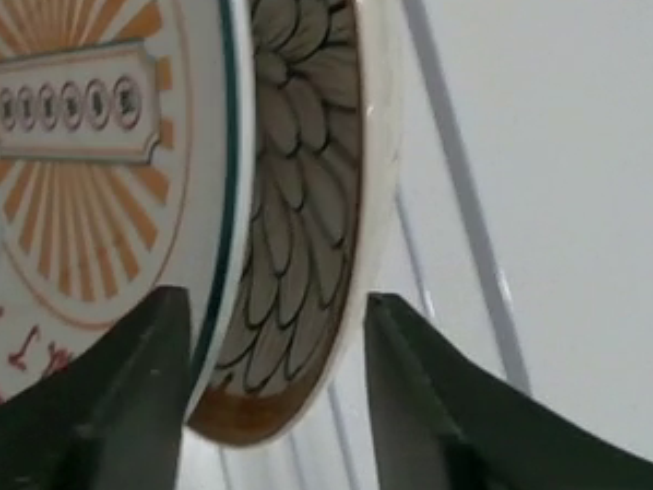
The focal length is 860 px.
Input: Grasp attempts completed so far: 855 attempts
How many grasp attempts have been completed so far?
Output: A total of 855 grasp attempts have been completed so far.
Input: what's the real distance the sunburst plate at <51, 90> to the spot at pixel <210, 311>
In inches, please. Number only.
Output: 3.7
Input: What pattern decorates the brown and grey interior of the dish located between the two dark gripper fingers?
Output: Overlapping petal or feather shapes
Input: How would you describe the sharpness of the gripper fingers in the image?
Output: The gripper fingers appear blurred and out of focus.
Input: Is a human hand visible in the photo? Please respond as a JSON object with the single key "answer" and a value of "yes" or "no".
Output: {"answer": "no"}
